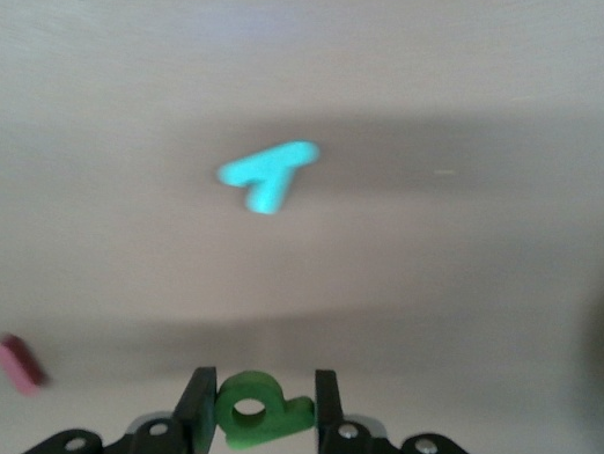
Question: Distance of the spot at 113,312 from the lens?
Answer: About 0.194 m

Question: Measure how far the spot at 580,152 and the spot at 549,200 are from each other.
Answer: About 0.023 m

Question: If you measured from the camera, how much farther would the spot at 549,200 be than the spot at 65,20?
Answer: About 0.031 m

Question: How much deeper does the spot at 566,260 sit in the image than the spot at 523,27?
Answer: About 0.030 m

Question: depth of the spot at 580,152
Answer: About 0.184 m

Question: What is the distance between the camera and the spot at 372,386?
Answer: About 0.213 m

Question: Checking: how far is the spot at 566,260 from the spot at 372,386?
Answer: About 0.105 m

